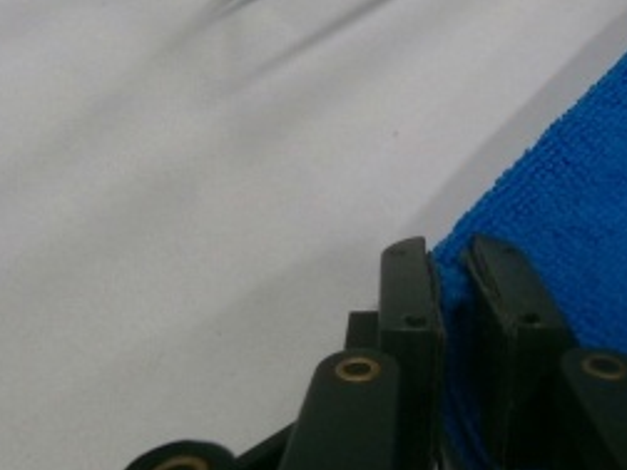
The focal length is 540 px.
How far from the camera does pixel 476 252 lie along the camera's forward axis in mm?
90

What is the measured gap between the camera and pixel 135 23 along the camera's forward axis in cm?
14.4

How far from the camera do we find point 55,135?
130 millimetres

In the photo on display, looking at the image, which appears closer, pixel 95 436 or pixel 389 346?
pixel 389 346

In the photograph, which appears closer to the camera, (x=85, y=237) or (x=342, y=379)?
(x=342, y=379)

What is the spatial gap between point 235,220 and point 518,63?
0.087m

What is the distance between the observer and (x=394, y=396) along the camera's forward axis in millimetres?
61

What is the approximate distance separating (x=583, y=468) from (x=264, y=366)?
6.4 centimetres

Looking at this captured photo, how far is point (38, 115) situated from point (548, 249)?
0.115 m

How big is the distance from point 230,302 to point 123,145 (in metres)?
0.045

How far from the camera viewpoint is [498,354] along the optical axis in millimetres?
72

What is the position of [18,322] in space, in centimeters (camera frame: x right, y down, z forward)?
(-5.6, 1.7, 11.3)

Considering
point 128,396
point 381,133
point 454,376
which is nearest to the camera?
point 454,376

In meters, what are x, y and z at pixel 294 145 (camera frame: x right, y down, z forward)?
(-0.004, -0.021, 0.130)

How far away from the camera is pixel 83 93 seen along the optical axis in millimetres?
135

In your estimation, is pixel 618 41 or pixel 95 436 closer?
pixel 95 436

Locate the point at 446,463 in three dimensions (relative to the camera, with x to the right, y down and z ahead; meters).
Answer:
(0.023, 0.040, 0.091)

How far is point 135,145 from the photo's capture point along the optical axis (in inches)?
5.10

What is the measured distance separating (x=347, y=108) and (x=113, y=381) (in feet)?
0.262

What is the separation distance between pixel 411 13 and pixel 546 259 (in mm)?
85

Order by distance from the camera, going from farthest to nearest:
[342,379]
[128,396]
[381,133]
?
[381,133] → [128,396] → [342,379]

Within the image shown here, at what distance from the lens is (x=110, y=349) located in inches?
4.34

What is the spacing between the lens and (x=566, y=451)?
63 millimetres
